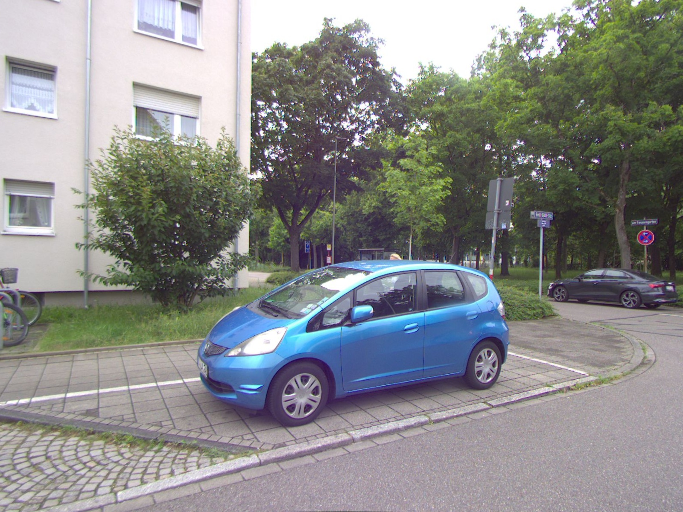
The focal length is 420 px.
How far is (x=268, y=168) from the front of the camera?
2843 cm

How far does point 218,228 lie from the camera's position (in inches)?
342

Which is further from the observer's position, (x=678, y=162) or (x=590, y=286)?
(x=678, y=162)

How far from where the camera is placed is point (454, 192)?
29713 millimetres

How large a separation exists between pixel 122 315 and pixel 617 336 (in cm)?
1004

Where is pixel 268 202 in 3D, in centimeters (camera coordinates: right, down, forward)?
(-454, -320, 2617)

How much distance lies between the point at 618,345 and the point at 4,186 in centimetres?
1377

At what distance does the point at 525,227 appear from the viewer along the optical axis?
26373 mm

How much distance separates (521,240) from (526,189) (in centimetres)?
305

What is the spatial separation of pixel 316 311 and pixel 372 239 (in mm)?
43002

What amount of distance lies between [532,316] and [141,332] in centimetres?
965

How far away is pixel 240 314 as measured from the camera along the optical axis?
14.7 ft

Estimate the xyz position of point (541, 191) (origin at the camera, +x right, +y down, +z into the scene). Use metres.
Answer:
(11.39, -3.50, 23.78)

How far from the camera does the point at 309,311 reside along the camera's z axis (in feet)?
13.2

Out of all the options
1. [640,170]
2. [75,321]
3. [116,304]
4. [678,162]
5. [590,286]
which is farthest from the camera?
[678,162]

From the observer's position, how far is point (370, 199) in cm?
4148

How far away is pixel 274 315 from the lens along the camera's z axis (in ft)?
14.1

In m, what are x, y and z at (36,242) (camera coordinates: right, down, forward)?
(-7.34, -0.32, 10.20)

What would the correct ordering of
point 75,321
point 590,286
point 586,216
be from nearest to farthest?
1. point 75,321
2. point 590,286
3. point 586,216

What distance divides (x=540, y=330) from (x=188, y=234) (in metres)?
7.80

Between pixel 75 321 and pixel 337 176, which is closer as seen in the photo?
pixel 75 321

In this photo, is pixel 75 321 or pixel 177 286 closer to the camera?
pixel 75 321

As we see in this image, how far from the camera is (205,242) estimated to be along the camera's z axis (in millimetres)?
8863
